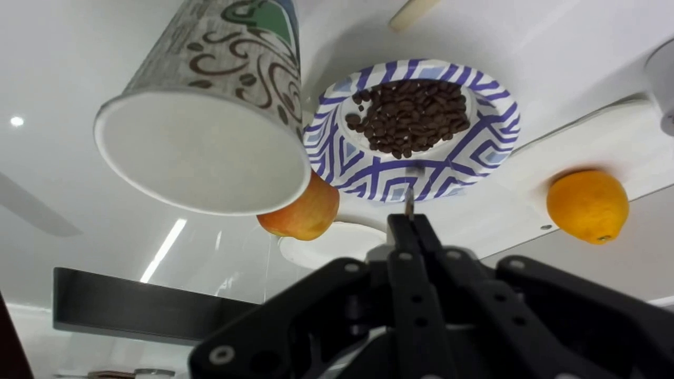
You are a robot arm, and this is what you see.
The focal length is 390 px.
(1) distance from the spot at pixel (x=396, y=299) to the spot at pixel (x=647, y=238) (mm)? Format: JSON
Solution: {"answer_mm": 381}
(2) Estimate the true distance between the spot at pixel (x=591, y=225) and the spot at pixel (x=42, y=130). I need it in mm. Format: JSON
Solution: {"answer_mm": 466}
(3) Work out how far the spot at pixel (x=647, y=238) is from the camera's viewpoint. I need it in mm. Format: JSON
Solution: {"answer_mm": 362}
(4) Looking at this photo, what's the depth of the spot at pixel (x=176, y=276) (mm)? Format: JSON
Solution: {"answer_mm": 653}
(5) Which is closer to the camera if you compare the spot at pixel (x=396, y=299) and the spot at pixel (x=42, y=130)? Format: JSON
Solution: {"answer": "spot at pixel (x=396, y=299)"}
